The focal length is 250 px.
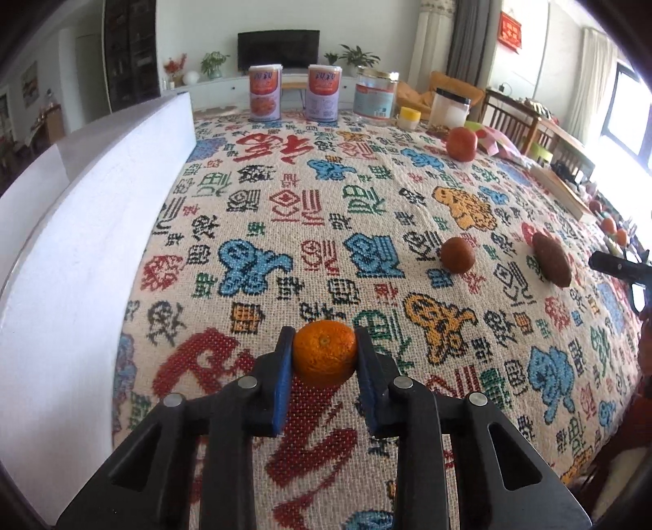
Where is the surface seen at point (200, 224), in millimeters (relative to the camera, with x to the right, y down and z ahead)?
(-116, -43, 217)

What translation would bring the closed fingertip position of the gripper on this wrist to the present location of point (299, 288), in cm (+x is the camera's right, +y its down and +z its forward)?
(-1.6, -2.1, 4.8)

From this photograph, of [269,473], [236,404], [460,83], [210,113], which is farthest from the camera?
[210,113]

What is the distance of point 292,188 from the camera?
0.26m

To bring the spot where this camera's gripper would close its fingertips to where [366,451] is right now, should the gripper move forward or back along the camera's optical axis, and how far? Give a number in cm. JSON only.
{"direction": "back", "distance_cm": 2.1}

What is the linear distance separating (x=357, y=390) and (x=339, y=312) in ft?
0.18

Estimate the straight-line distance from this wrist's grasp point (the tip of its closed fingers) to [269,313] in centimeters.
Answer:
4.9

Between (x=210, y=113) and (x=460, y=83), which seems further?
(x=210, y=113)

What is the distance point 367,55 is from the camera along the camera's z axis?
1.95 meters

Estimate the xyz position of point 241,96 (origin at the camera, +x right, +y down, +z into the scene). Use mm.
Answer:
(-861, -1850, 2111)

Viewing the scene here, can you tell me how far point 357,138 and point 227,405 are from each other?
0.43 meters

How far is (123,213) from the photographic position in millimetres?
151

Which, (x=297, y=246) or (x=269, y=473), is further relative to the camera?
(x=297, y=246)

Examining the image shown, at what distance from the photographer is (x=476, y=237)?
0.24 m

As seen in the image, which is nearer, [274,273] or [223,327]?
[223,327]

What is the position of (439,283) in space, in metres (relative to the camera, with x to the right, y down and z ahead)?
(0.096, 0.011, 0.191)

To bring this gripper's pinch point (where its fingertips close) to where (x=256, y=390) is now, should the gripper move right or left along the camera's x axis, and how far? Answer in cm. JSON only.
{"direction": "left", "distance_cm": 2.2}

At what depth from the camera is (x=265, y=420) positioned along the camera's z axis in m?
0.07

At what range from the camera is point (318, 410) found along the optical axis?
0.12 m

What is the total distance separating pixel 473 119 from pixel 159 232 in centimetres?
268.7

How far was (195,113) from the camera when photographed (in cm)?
205.5

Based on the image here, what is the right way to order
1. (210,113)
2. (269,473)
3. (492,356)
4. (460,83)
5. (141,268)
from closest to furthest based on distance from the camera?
1. (269,473)
2. (492,356)
3. (141,268)
4. (460,83)
5. (210,113)

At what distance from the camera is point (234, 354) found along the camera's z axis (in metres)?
0.14

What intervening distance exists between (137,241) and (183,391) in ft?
0.45

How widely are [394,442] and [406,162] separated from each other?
0.36m

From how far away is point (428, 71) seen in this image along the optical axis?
1.84 m

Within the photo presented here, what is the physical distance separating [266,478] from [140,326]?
13.1 centimetres
